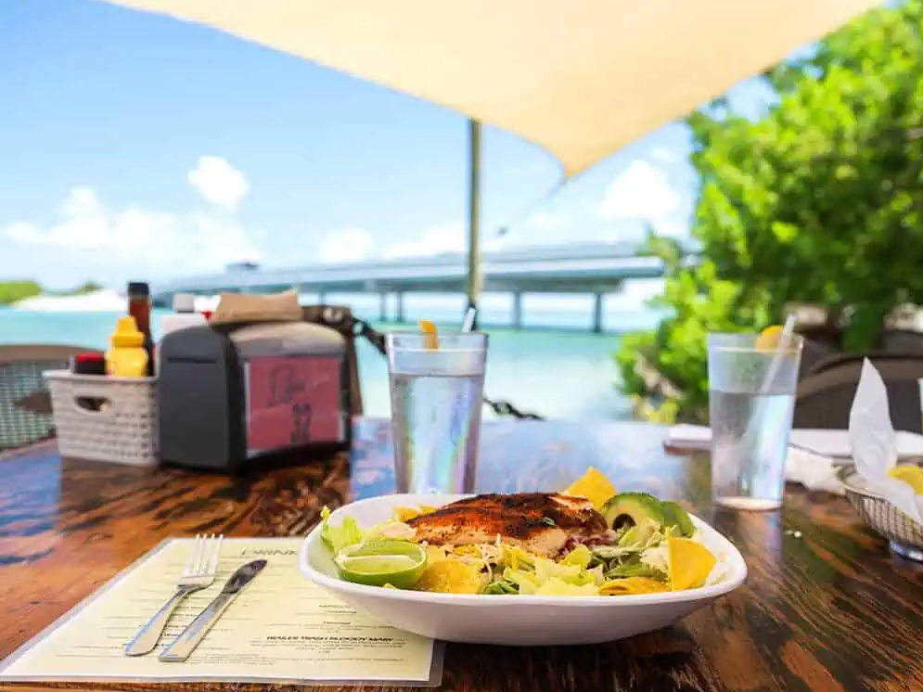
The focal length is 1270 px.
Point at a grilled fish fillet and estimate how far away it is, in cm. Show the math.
Location: (513, 522)
Opposite edges: (408, 522), (605, 520)
Apparent size = √((605 - 408)² + (522 - 520)²) = 197 px
True size ≈ 12.9 cm
Distance = focal length · true size / apparent size = 1270 · 12.9 / 197 = 83.2 cm
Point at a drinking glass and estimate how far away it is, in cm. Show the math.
Location: (749, 416)
Opposite edges: (747, 508), (751, 334)
Apparent size = √((751 - 747)² + (508 - 334)²) = 174 px
True size ≈ 15.3 cm
Distance = focal length · true size / apparent size = 1270 · 15.3 / 174 = 111.7 cm
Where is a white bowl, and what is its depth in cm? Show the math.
Location: (512, 607)
Opposite edges: (299, 567), (736, 587)
Apparent size = √((736 - 299)² + (587 - 567)²) = 437 px
True size ≈ 25.3 cm
Distance = focal length · true size / apparent size = 1270 · 25.3 / 437 = 73.5 cm
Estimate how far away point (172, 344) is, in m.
1.23
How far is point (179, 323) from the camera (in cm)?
125.5
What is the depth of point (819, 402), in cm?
163.3
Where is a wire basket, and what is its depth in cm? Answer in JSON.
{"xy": [909, 531], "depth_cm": 95.2}
